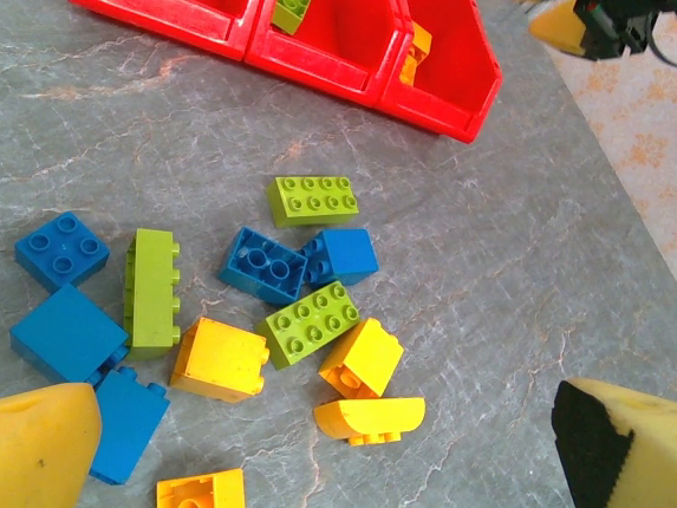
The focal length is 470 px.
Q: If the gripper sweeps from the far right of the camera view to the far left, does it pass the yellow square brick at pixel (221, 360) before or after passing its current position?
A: After
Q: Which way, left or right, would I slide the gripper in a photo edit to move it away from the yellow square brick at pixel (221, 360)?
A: Right
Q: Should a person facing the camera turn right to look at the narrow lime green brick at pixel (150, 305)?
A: Yes
